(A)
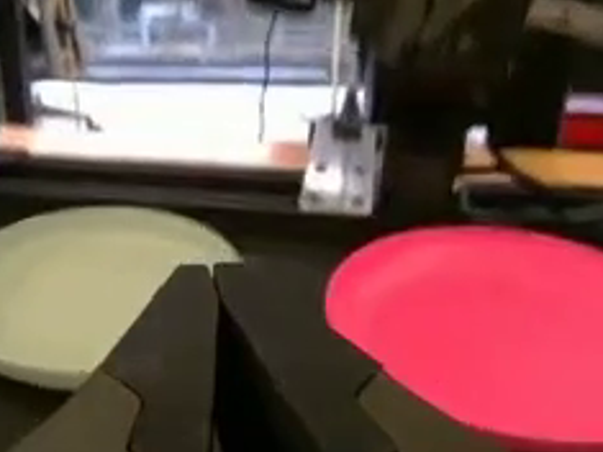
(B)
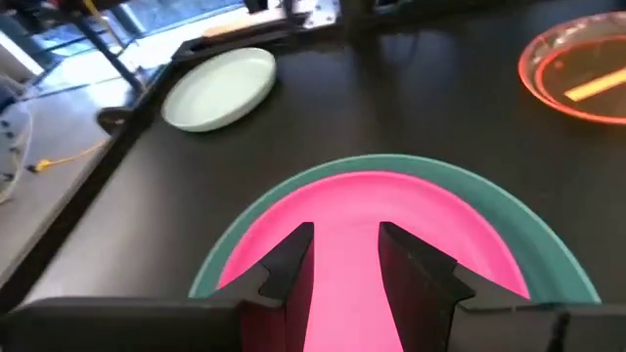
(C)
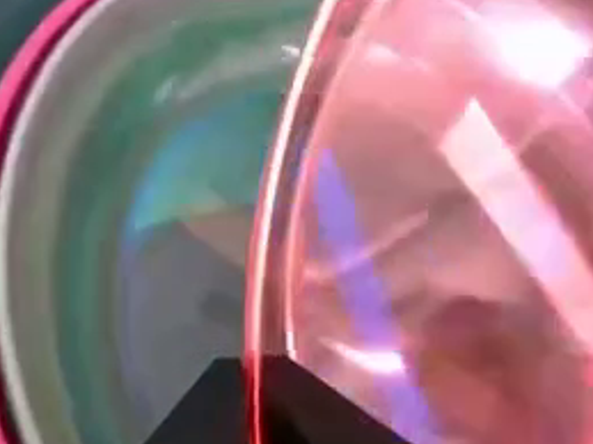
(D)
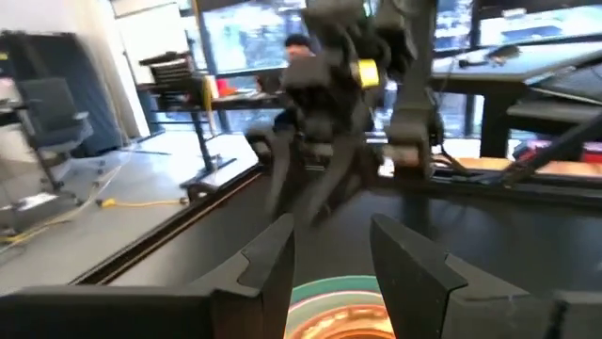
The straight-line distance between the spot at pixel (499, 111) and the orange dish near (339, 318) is thirty inches.
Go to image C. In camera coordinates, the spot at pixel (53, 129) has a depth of five inches.
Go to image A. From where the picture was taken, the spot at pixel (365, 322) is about twenty inches away.
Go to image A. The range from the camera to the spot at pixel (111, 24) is one hundred twenty-three inches.
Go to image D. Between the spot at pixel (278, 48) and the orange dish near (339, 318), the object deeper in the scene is the spot at pixel (278, 48).
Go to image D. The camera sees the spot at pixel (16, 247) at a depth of ninety-two inches.
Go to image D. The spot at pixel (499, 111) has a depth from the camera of thirty-one inches.
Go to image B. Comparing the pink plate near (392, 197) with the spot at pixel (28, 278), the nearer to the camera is the pink plate near (392, 197).
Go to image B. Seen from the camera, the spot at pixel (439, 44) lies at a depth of sixteen inches.
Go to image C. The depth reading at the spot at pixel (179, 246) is six inches.
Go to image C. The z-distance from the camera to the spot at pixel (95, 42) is six inches.
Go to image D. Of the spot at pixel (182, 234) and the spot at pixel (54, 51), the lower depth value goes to the spot at pixel (182, 234).
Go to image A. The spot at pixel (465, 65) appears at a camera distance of fourteen inches.
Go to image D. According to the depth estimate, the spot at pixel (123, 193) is one hundred eighteen inches from the camera.
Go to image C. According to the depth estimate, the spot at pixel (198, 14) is seven inches from the camera.
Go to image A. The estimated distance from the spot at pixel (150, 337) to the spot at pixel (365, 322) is seventeen inches.
